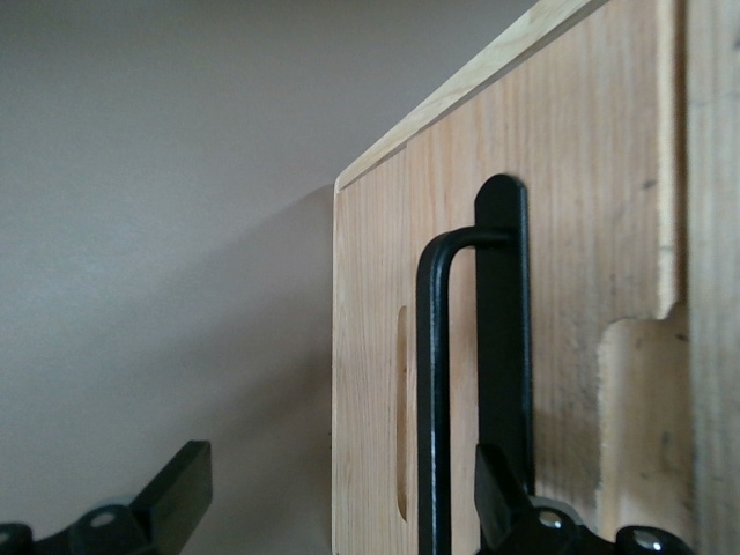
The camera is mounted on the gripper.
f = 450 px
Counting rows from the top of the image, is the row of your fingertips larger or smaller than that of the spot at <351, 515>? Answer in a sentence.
The row number is smaller for the fingertips.

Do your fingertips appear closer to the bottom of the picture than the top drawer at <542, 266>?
Yes.

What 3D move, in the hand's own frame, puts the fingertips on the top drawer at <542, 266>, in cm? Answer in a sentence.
The arm brings its fingertips to the top drawer at <542, 266> by translating the gripper 7.3 cm right, 5.8 cm up and 0.5 cm forward.

